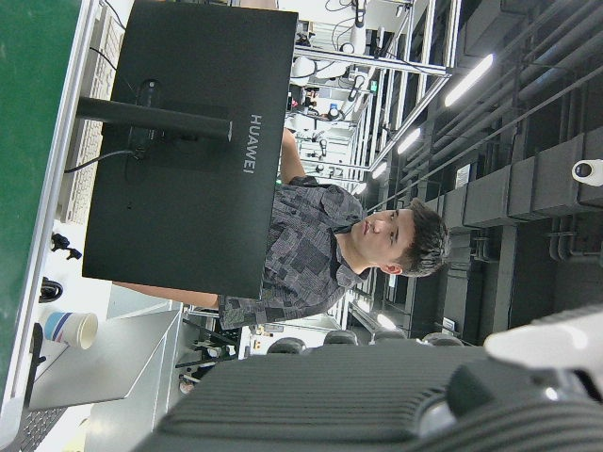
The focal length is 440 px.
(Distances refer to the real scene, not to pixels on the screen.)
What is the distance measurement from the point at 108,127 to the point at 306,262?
56.3 centimetres

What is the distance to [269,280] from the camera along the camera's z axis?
1.108 meters

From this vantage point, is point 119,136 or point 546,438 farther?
point 119,136

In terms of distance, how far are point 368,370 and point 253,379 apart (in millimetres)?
27

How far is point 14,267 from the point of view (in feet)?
1.044

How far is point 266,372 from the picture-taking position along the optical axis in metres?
0.105

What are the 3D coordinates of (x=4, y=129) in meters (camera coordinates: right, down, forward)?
(-0.195, -0.065, 0.284)

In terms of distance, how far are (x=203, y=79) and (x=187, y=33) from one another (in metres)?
0.093

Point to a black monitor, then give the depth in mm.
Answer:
(189,141), 793 mm

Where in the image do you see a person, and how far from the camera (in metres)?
(320, 245), 1.150 metres

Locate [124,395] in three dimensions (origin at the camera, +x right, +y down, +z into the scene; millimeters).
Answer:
(-320, 298, 784)

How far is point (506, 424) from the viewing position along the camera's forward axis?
0.068 metres

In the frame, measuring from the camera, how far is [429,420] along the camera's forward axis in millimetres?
83

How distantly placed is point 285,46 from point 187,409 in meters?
0.800

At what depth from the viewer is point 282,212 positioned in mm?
1163

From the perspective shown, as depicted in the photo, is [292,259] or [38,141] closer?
[38,141]

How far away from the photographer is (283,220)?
1.149 m

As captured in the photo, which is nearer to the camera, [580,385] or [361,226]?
[580,385]

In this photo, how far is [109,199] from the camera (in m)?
0.791
